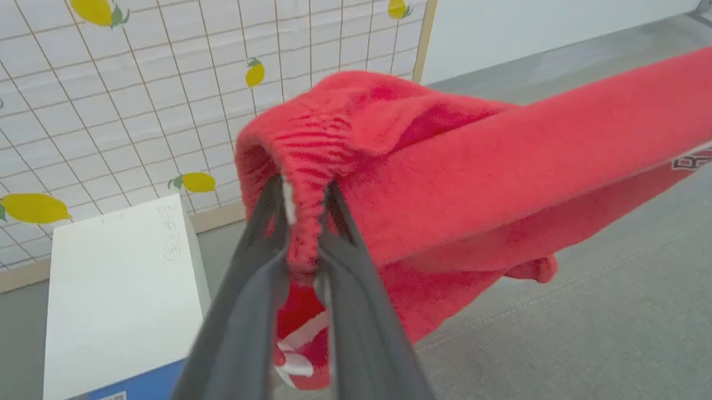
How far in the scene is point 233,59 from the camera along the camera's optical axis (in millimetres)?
545

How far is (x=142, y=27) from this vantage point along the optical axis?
0.450m

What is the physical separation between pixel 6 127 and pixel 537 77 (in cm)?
128.4

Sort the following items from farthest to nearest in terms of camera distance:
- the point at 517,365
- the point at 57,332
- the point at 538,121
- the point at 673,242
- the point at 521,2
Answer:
the point at 521,2 → the point at 57,332 → the point at 673,242 → the point at 517,365 → the point at 538,121

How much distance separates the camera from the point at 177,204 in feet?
2.252

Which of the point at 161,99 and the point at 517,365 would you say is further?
the point at 161,99

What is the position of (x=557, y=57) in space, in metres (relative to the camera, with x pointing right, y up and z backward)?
(0.616, 0.441, -1.303)

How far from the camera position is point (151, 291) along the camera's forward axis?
58.4 centimetres

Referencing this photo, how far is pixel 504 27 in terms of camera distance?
1030 millimetres

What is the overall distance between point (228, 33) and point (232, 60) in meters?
0.043

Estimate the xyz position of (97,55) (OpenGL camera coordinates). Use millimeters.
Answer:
(-328, 184, -449)

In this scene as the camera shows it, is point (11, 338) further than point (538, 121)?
Yes

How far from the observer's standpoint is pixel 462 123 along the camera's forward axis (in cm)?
14.2

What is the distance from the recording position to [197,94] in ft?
1.847

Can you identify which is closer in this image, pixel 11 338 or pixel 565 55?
pixel 11 338

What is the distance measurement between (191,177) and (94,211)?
17.8 centimetres

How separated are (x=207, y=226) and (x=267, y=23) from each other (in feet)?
1.486

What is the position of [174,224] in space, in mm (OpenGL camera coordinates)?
(-312, -44, -662)

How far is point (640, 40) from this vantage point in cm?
139.8

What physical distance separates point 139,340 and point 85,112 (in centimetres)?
33.2

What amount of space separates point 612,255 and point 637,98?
14.92 inches

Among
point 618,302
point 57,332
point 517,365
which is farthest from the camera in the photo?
point 57,332

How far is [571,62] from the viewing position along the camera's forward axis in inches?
50.80
